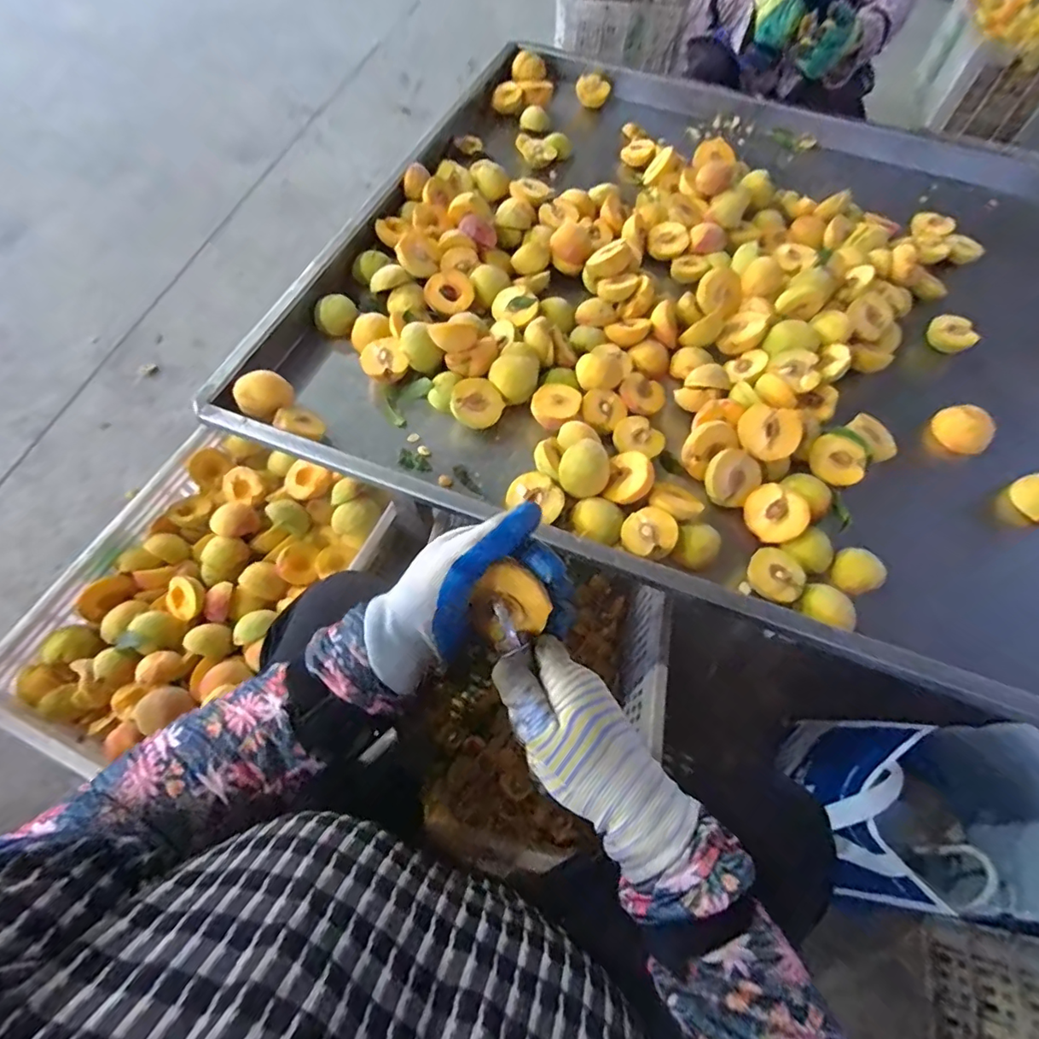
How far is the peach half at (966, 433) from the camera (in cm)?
72.6
